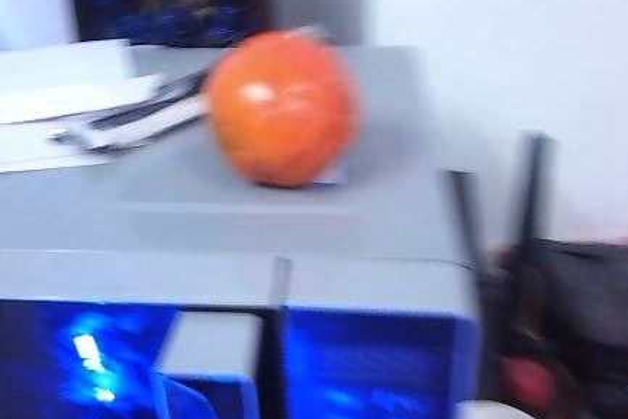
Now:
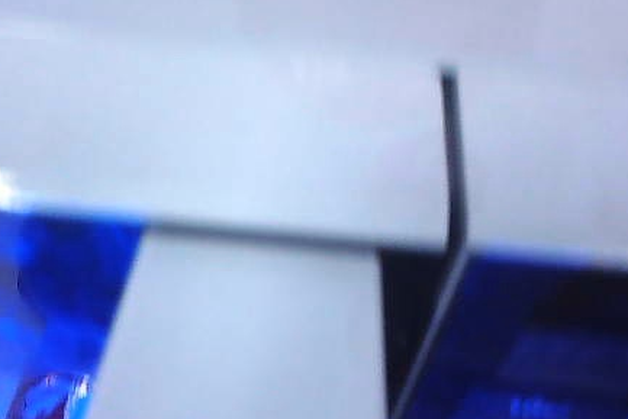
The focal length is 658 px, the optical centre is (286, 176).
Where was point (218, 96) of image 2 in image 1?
[205, 266]
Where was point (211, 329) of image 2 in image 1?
[200, 329]
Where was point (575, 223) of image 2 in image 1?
[311, 295]
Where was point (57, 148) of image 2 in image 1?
[155, 283]
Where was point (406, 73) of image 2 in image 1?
[267, 257]
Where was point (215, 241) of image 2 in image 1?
[203, 308]
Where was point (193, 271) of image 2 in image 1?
[196, 316]
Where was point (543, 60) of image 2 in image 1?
[313, 251]
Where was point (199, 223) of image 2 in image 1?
[198, 301]
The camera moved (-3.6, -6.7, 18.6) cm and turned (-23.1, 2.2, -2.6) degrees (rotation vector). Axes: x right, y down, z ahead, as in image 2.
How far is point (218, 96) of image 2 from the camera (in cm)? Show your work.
Same point in image 1: (205, 266)
Lens distortion: small
With the camera's turn undone = (205, 266) rotated by (23.1, -2.2, 2.6) degrees = (178, -9)
Shift in y = -9 - 96 = -105 px
Pixels from centre = -9 - 176 = -185 px
Depth = (focal length * move down - pixels from centre * move ahead) / shift = (658 * (-6.7) - (-185) * 18.6) / (-105) = (-4408.6 - (-3441)) / (-105) = -967.6 / (-105) = 9.2 cm
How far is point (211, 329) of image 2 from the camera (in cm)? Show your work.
Same point in image 1: (200, 329)
Lens distortion: small
With the camera's turn undone = (200, 329) rotated by (23.1, -2.2, 2.6) degrees = (174, 55)
Shift in y = 55 - 329 = -274 px
Pixels from centre = 55 - 176 = -121 px
Depth = (focal length * move down - pixels from centre * move ahead) / shift = (658 * (-6.7) - (-121) * 18.6) / (-274) = (-4408.6 - (-2250.6)) / (-274) = -2158 / (-274) = 7.9 cm
